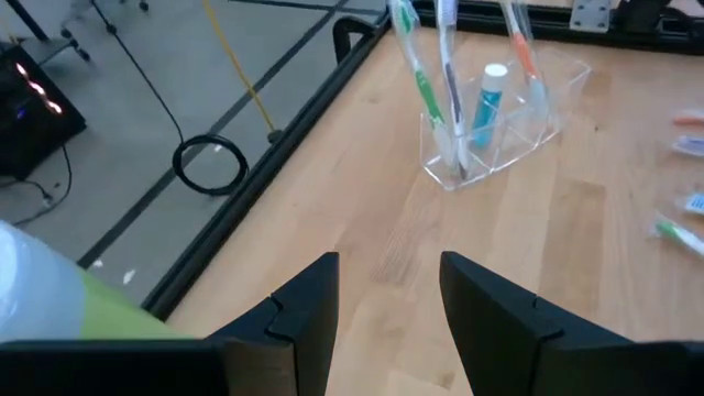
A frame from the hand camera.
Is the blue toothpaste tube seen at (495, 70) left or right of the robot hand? right
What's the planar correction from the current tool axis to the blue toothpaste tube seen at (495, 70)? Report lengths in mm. right 128 millimetres; up 57 millimetres
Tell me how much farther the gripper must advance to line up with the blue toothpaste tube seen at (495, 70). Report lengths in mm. 279 millimetres
